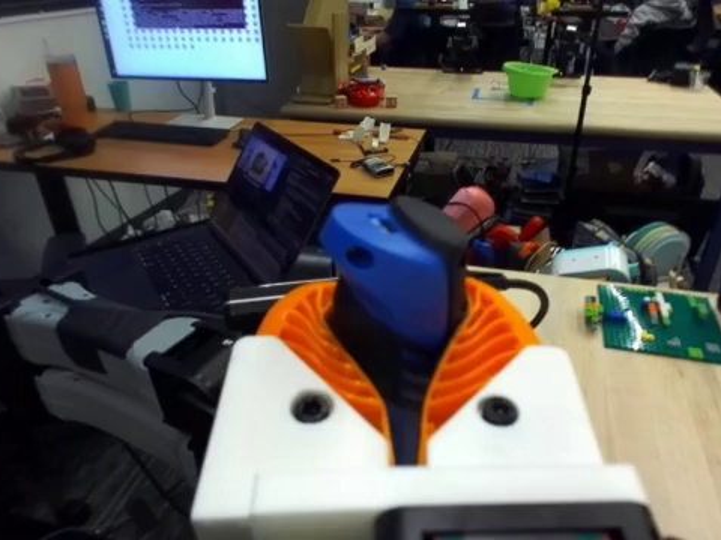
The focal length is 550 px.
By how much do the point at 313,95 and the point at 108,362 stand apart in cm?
210.1

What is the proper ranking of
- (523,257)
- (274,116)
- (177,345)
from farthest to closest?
1. (274,116)
2. (523,257)
3. (177,345)

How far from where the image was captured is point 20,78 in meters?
2.192

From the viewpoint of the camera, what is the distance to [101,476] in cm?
178.3

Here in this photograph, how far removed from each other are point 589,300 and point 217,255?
0.622 metres

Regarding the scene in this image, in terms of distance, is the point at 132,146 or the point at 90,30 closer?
the point at 132,146

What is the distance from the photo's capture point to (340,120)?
2.175 metres

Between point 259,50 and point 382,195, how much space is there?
2.264ft

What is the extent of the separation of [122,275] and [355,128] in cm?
127.7

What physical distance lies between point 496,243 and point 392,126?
1146 millimetres

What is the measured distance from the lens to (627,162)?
252.5 centimetres

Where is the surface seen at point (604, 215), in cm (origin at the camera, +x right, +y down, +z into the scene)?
(96.3, -21.7, 211.1)

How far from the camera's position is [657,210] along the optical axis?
2.013m

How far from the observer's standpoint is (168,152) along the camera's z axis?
1.818 metres

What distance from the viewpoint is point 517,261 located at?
106.5cm

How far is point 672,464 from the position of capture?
1.827 ft

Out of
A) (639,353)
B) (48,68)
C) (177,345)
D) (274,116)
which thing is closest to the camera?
(177,345)

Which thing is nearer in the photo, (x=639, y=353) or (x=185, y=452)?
(x=185, y=452)

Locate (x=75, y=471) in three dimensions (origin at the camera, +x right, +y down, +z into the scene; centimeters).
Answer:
(-89.6, 63.9, 179.8)

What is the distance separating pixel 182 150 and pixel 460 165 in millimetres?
1494

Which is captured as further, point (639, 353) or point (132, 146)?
point (132, 146)

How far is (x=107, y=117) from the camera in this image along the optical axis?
2.174 metres

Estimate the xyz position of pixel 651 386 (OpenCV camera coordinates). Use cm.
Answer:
(35.7, 14.3, 65.6)
